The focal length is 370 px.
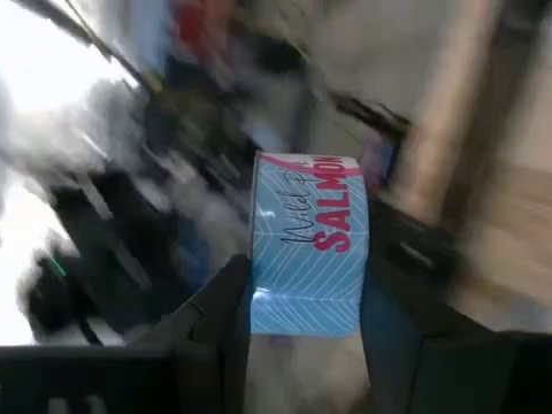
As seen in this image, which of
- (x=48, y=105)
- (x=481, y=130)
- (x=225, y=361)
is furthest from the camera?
(x=48, y=105)

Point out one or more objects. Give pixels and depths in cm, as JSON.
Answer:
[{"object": "pale blue can", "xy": [309, 244], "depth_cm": 10.5}]

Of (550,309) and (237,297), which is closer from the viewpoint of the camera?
(237,297)

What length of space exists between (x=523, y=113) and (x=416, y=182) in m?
0.188

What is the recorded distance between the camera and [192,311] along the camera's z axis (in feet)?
0.232

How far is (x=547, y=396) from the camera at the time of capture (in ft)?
0.129

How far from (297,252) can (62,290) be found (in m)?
0.247

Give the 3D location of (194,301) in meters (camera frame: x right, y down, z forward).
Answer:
(-0.017, 0.019, 0.075)

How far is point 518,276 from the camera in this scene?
0.438 meters

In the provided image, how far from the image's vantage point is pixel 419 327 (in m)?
0.065

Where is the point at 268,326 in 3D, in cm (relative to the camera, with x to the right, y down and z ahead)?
(-0.2, 3.5, 11.1)

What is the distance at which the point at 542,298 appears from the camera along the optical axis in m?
0.409

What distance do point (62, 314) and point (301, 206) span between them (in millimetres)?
248

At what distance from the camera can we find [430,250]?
529 mm

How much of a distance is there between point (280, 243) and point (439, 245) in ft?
1.572

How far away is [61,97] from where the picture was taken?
74.99 inches

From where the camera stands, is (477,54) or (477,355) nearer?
(477,355)

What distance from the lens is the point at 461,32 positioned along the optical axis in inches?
22.74
